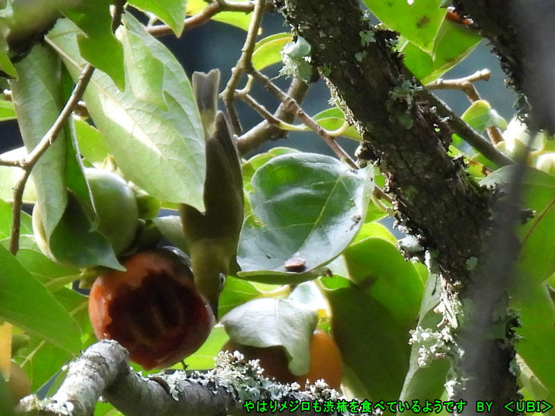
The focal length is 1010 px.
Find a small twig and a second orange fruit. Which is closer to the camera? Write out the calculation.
Small twig: pixel (41, 150), depth ≈ 37.5 cm
Second orange fruit: pixel (279, 361), depth ≈ 45.5 cm
Comparison: 37.5 < 45.5
Closer to the camera: small twig
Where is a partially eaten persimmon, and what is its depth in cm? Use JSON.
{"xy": [151, 309], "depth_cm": 43.7}
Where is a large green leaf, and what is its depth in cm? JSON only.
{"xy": [145, 115], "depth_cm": 39.8}
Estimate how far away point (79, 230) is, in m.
0.408
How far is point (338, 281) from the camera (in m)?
0.484
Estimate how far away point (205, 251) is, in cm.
45.3
